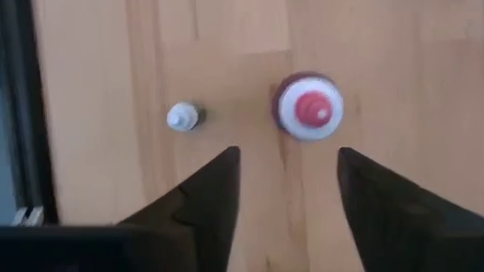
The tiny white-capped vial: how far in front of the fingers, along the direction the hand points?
Along where the gripper points, the separation between its tips and the tiny white-capped vial is 8.3 centimetres.
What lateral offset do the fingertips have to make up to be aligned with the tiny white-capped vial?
Relative to the jaws, the side-to-side position of the tiny white-capped vial is 6.3 centimetres left.
